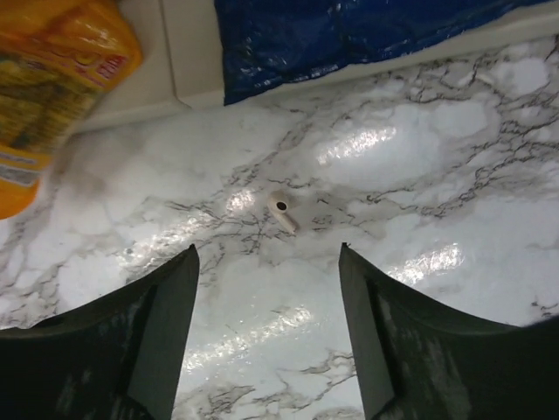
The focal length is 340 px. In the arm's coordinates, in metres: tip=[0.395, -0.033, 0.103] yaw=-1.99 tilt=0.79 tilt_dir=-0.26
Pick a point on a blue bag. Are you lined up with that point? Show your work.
Blue bag: at (278, 43)
Going straight down, the gripper lands at: (292, 228)
Gap right in the image ≈ -0.001 m
Gap up in the image ≈ 0.106 m
Image right, in the arm's axes = (cos(yaw), sin(yaw)) = (cos(-1.99), sin(-1.99)) = (-0.407, -0.913)
Image up, in the arm's axes = (-sin(yaw), cos(yaw)) = (0.913, -0.407)
Move = gap right * image right + gap up * image up = -0.001 * (-0.407, -0.913) + 0.106 * (0.913, -0.407) = (0.097, -0.042) m
Target = tip + move = (0.395, -0.033) + (0.097, -0.042) = (0.492, -0.075) m
Distance to move = sqrt(0.097^2 + (-0.042)^2) = 0.106 m
Lined up (within 0.02 m)? 0.106 >= 0.02, so no
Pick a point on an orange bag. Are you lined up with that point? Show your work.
Orange bag: at (68, 50)
Going straight down, the gripper lands at: (292, 228)
Gap right in the image ≈ -0.120 m
Gap up in the image ≈ 0.106 m
Image right, in the arm's axes = (cos(yaw), sin(yaw)) = (cos(-1.99), sin(-1.99)) = (-0.407, -0.913)
Image up, in the arm's axes = (-sin(yaw), cos(yaw)) = (0.913, -0.407)
Move = gap right * image right + gap up * image up = -0.120 * (-0.407, -0.913) + 0.106 * (0.913, -0.407) = (0.146, 0.066) m
Target = tip + move = (0.395, -0.033) + (0.146, 0.066) = (0.541, 0.033) m
Distance to move = sqrt(0.146^2 + 0.066^2) = 0.160 m
Lined up (within 0.02 m)? 0.160 >= 0.02, so no
